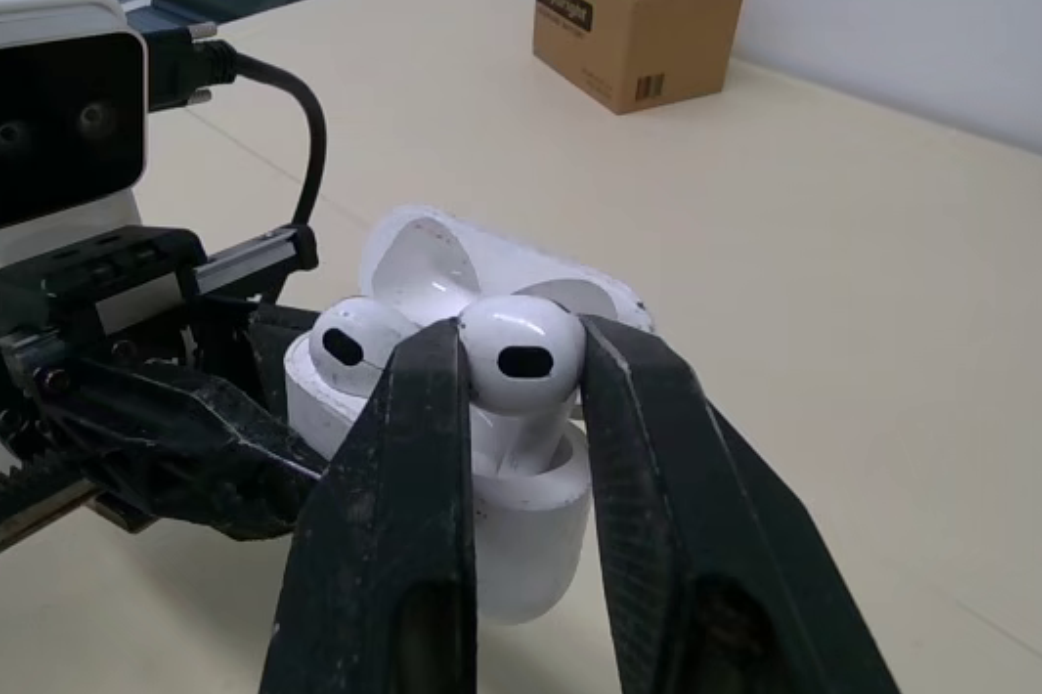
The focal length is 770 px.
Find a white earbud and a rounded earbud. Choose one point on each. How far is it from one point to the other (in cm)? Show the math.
White earbud: pixel (522, 341), depth ~ 9.2 cm
Rounded earbud: pixel (352, 341), depth ~ 12.5 cm
Gap across the image ~ 2.5 cm
Depth gap = 12.5 - 9.2 = 3.3 cm
Straight-line distance = sqrt(gap across the image**2 + depth gap**2) = sqrt(2.5**2 + 3.3**2) = 4.1 cm
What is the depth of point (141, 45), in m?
0.161
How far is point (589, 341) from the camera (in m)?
0.093
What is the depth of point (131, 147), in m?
0.169
